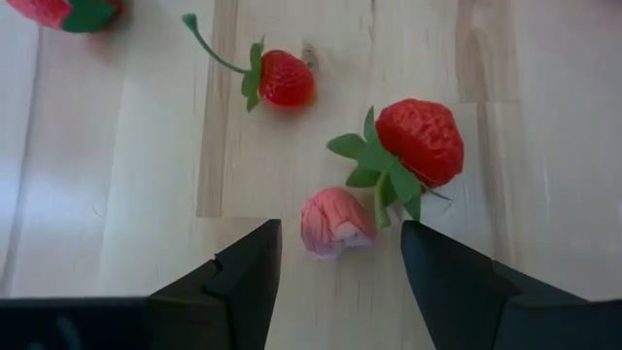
- Checking alignment with the strawberry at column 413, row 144: does the arm go left or right?
= right
- Operator question: how far should I jog the arm left/right and up/down to center on the smaller berry? Use centimeters. Positive means left and up.
= [2.2, 4.9]
- distance camera the strawberry
Use centimeters.
= 9.9
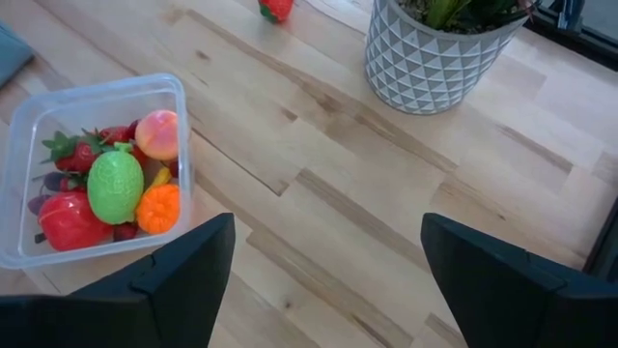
- Checking alignment with the potted plant: does the arm go left or right?
= right
- distance camera the potted plant
Use centimeters.
= 26.7
